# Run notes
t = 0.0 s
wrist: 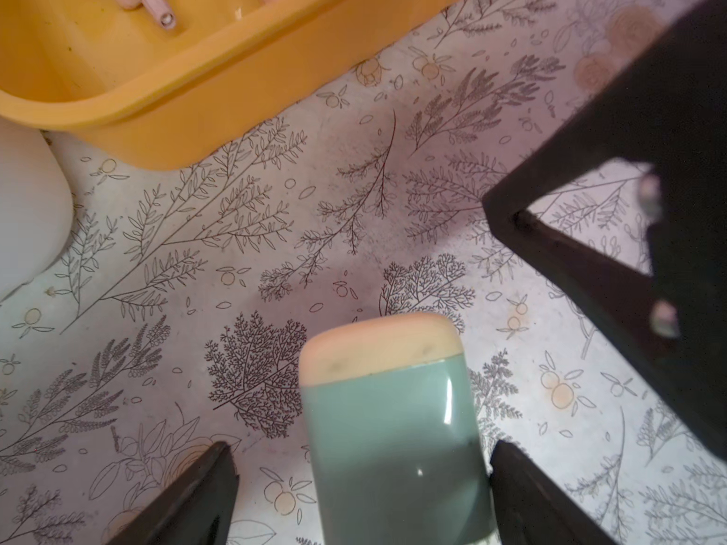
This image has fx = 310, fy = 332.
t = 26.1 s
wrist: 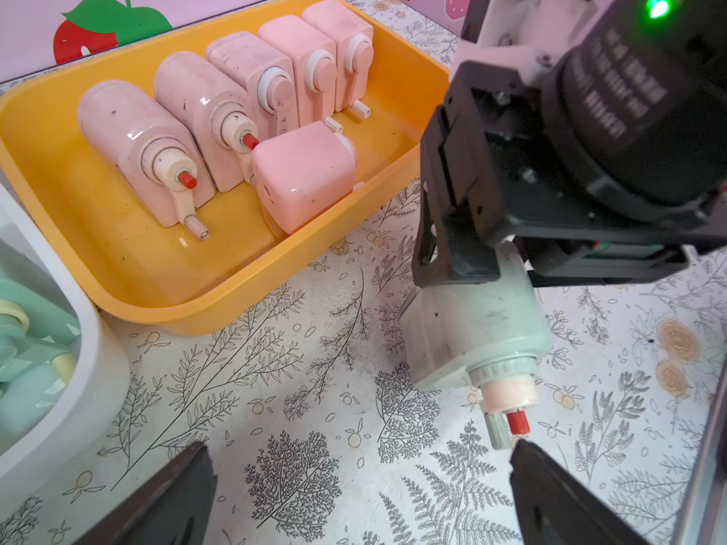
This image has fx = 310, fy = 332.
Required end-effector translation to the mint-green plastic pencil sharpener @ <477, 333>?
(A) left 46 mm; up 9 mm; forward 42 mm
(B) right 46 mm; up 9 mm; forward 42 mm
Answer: (B) right 46 mm; up 9 mm; forward 42 mm
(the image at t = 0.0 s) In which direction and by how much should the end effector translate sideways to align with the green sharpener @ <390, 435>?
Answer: right 6 mm
